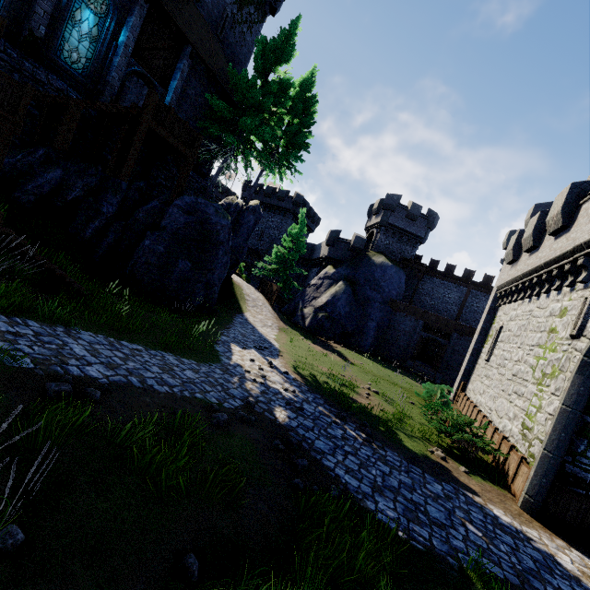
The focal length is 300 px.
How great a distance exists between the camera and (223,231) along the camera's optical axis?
54.6 ft

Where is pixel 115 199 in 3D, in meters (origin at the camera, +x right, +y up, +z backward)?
(-8.61, 4.58, -14.17)

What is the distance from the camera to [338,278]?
31547 millimetres

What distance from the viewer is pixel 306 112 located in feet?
79.6

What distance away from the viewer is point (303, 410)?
9.16 metres

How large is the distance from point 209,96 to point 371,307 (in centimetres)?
2176

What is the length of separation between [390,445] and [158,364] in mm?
7221

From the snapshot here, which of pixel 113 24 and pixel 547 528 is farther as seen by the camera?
pixel 113 24

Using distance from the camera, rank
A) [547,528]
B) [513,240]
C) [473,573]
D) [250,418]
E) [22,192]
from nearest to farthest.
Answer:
[473,573] < [250,418] < [547,528] < [22,192] < [513,240]

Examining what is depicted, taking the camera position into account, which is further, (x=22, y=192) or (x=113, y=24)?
(x=113, y=24)

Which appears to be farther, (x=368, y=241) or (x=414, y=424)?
(x=368, y=241)

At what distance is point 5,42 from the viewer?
10438mm

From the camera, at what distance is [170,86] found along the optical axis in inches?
647

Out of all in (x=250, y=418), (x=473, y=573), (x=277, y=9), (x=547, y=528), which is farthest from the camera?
(x=277, y=9)

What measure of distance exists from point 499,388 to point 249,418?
504 inches

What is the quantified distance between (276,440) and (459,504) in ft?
15.7

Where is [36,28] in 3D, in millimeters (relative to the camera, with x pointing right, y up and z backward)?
(-9587, 9895, -10938)

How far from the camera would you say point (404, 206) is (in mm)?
33844

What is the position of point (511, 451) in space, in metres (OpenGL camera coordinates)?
(7.43, -5.37, -10.13)

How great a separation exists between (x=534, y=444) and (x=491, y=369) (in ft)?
25.0

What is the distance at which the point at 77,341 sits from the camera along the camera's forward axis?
639 centimetres

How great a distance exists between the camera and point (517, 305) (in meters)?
16.0

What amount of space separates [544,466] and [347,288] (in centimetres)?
2234
